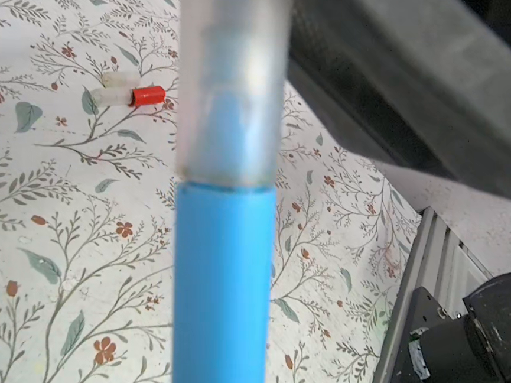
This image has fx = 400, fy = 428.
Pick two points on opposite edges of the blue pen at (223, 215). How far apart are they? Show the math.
True size ≈ 1.4 cm
Opposite edges: (177, 215), (273, 217)
Size in the image = √((273 − 177)² + (217 − 215)²) = 96 px
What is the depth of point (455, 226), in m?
0.646
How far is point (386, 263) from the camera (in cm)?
49.3
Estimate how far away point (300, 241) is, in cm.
42.2
